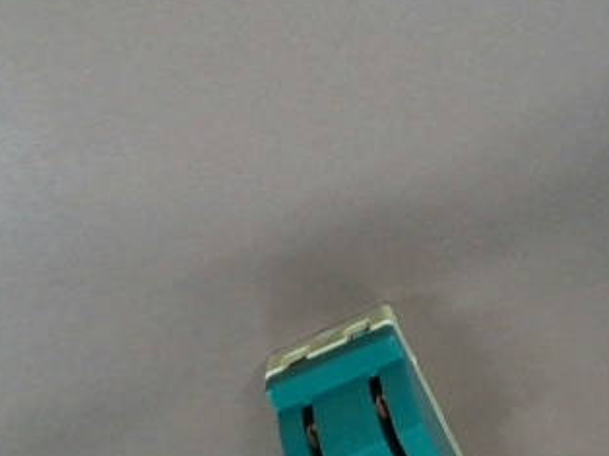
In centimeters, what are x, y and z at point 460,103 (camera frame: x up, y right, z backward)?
(3.8, 4.8, -22.7)

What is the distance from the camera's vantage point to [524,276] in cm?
23.9

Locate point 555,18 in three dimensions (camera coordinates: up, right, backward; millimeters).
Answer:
(62, 75, -220)

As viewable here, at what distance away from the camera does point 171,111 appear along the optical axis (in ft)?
0.764

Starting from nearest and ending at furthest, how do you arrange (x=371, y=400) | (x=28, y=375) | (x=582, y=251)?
(x=371, y=400) < (x=582, y=251) < (x=28, y=375)

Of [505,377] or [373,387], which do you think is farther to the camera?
[505,377]

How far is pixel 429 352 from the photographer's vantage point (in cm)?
24.6

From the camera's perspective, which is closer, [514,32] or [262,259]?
[514,32]

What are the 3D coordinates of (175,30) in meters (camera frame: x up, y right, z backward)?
(0.060, -0.039, -0.227)

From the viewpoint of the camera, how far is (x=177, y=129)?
23.4 cm

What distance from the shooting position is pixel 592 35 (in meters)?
0.220

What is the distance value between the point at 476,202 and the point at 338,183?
44mm

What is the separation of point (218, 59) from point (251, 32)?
1.3cm

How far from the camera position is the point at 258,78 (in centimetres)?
22.9

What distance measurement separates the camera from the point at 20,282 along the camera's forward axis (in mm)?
249

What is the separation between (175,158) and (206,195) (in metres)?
0.015

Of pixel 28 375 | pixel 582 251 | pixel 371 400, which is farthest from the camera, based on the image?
pixel 28 375

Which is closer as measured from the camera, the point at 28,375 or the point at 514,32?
the point at 514,32

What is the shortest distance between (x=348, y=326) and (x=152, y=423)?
7.7 cm

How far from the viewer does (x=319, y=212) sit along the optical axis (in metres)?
0.238

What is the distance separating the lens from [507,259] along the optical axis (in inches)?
9.36

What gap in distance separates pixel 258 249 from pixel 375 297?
4.1cm
